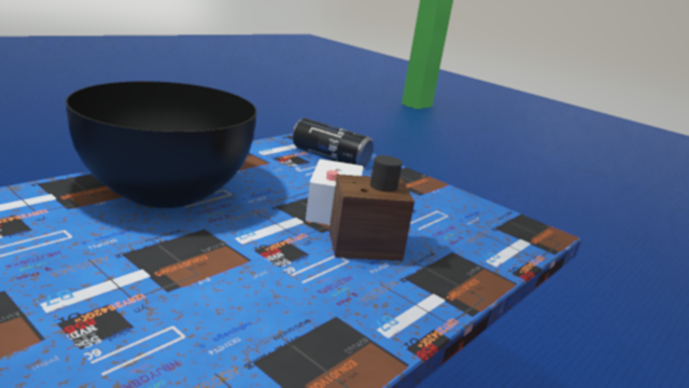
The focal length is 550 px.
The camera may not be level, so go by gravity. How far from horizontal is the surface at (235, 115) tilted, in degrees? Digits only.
84

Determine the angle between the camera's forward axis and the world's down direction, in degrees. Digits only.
67

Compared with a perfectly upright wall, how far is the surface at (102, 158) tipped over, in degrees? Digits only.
12

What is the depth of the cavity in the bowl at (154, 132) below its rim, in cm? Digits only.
11.8

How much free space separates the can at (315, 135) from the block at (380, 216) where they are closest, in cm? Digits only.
21.1

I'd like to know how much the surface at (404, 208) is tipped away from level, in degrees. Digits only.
90

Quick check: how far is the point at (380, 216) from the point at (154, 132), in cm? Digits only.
25.9

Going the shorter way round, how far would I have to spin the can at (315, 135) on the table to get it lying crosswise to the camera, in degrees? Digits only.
30

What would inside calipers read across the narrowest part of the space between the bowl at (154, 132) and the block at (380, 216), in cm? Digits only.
11.7

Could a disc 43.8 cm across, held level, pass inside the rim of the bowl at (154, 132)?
No.

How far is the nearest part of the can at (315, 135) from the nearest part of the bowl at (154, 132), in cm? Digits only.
16.7

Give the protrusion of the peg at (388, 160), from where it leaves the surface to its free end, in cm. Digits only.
3.2

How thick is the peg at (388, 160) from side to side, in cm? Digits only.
3.3

